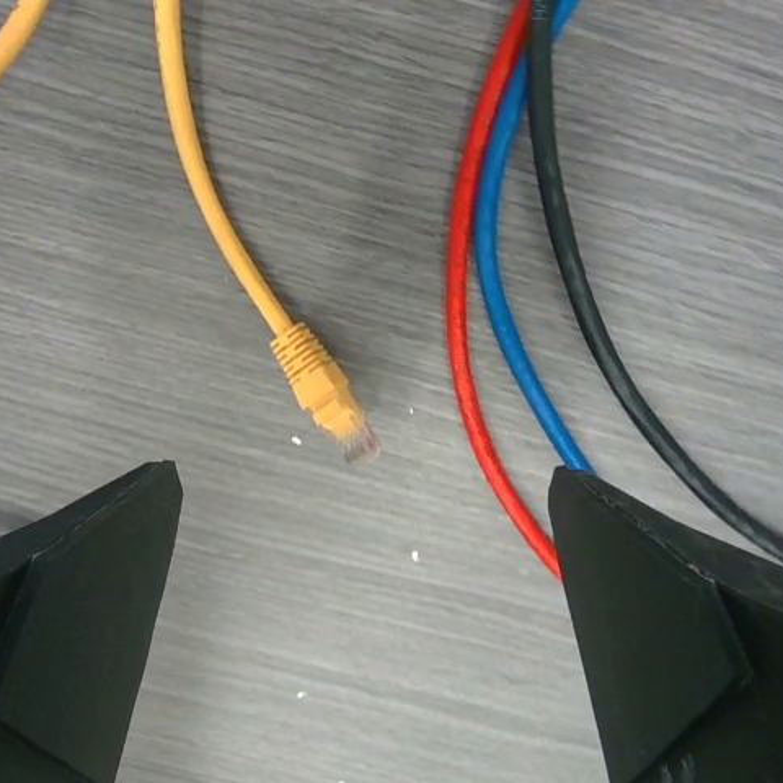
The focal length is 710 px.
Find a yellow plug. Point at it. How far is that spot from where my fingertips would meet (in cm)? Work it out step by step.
Where the fingertips would meet: pixel (359, 479), depth ~ 14.9 cm
Yellow plug: pixel (315, 376), depth ~ 19.7 cm
Forward = object depth - fingertip depth = 19.7 - 14.9 = 4.8 cm
Right of the fingertips ~ -1.3 cm
Down from the fingertips ~ -2.3 cm
Straight-line distance = sqrt(forward**2 + right**2 + down**2) = sqrt(4.8**2 + (-1.3)**2 + (-2.3)**2) = 5.5 cm
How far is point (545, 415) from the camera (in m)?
0.208
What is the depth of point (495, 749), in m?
0.262
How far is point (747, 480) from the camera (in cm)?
21.8
